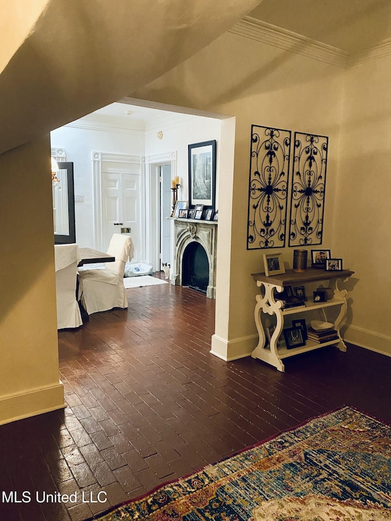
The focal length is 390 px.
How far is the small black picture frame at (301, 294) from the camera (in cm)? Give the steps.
Edge pixels: (303, 285), (303, 301)
Real span ≈ 14.6 cm
Span in the image = 301 − 285 = 16 px
Depth = focal length × real span ÷ span in the image = 390 × 14.6 ÷ 16 = 355.9 cm
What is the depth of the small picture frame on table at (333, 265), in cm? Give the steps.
Edge pixels: (325, 265), (342, 265)
Real span ≈ 16.2 cm
Span in the image = 342 − 325 = 17 px
Depth = focal length × real span ÷ span in the image = 390 × 16.2 ÷ 17 = 371.6 cm
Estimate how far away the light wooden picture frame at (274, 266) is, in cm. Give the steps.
Edge pixels: (274, 254), (274, 275)
Real span ≈ 18.3 cm
Span in the image = 275 − 254 = 21 px
Depth = focal length × real span ÷ span in the image = 390 × 18.3 ÷ 21 = 339.9 cm
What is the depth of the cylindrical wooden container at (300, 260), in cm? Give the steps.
Edge pixels: (300, 249), (299, 271)
Real span ≈ 20.4 cm
Span in the image = √((300 − 299)² + (271 − 249)²) = 22 px
Depth = focal length × real span ÷ span in the image = 390 × 20.4 ÷ 22 = 361.6 cm
